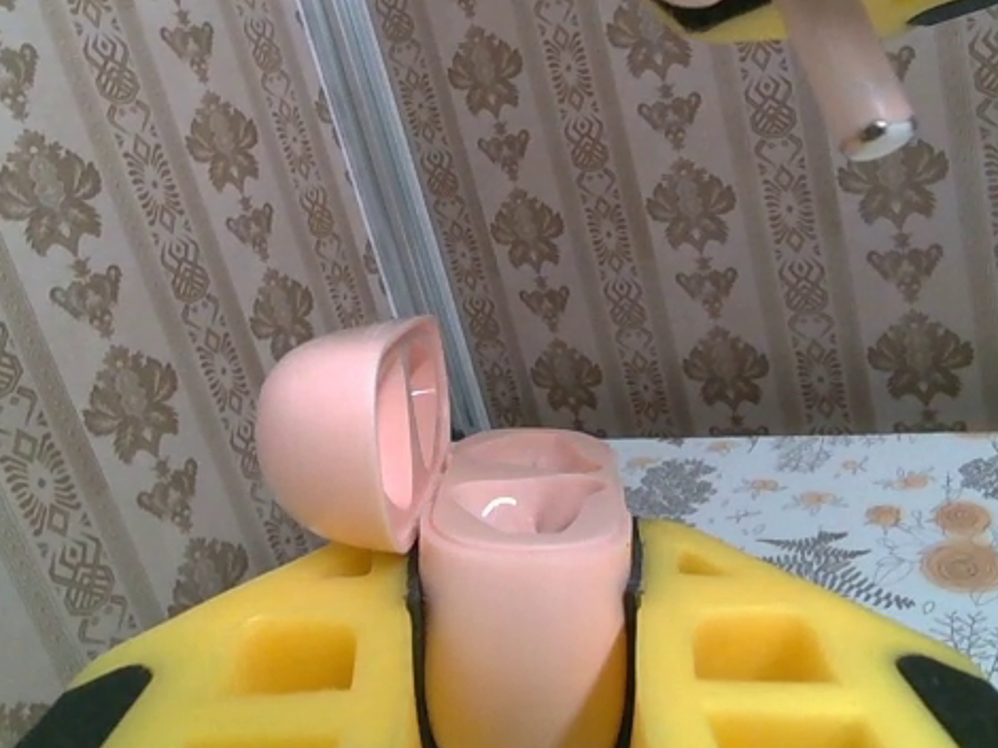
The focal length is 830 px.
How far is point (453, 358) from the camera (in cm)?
75.9
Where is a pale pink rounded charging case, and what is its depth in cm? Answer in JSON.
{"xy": [364, 398], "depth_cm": 7.3}
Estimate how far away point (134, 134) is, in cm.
53.2
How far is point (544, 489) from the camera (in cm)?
8.7
